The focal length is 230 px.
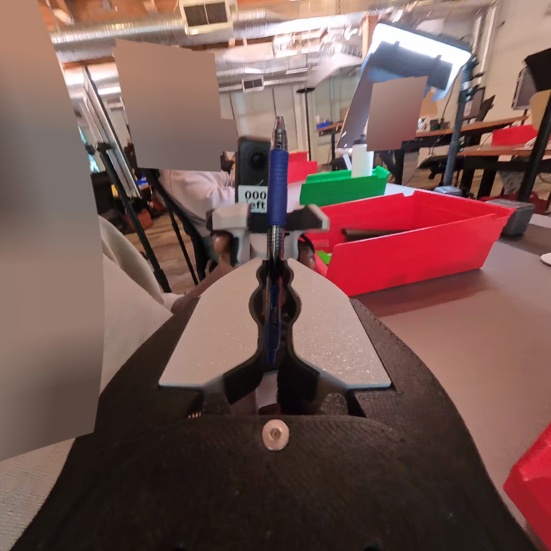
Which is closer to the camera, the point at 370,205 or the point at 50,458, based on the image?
the point at 50,458

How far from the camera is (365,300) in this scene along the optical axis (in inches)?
14.53

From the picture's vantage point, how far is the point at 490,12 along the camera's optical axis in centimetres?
380.9

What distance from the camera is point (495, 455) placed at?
181mm

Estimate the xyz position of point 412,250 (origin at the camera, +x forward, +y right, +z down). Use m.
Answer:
(0.347, 0.206, -0.037)

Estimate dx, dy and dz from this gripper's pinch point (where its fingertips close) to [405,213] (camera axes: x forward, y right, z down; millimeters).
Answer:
(390, 302, -136)

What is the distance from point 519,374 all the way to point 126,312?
0.400 metres

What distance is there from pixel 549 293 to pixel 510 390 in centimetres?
20.9

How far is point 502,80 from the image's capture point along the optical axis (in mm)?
3914

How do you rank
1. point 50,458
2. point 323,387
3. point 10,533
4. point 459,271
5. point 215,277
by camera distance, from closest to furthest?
point 323,387
point 10,533
point 50,458
point 215,277
point 459,271

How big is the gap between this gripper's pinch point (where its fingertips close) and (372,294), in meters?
0.287

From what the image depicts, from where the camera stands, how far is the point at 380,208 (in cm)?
52.1

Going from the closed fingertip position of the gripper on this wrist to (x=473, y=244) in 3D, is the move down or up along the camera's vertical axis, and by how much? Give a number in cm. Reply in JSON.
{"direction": "up", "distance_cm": 4.0}

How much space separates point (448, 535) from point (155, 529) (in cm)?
4.8

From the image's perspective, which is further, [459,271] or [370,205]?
[370,205]

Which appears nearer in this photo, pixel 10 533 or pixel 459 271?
pixel 10 533

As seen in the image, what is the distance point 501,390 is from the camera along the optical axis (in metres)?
0.222

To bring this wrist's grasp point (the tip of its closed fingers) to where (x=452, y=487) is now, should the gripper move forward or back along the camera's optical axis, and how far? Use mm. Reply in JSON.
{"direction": "back", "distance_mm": 102}

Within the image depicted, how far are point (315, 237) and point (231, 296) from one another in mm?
455

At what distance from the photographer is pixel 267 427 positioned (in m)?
0.052

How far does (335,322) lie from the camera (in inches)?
3.31

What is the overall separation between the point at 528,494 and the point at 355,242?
25.6 cm

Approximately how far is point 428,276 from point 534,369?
0.178 metres

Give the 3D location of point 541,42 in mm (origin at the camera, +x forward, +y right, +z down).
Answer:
(3373, 3888, -3398)

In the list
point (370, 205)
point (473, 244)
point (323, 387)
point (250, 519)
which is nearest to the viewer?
point (250, 519)

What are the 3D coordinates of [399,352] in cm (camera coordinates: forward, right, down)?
(7.3, 3.9, 2.5)

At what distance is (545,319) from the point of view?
287mm
